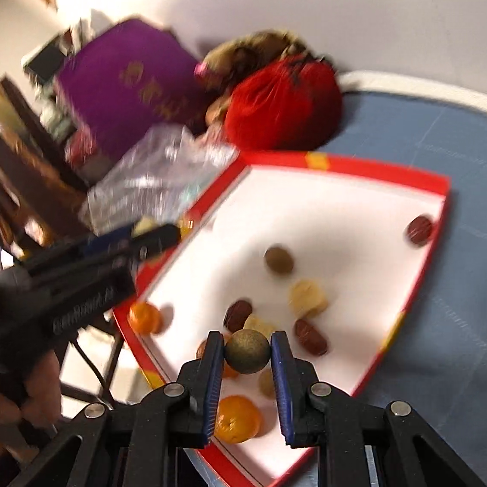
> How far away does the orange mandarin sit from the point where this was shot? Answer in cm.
The camera is 14.3 centimeters from the orange mandarin.
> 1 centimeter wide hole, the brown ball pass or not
no
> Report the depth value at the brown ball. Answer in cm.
I'd say 20.1 centimeters.
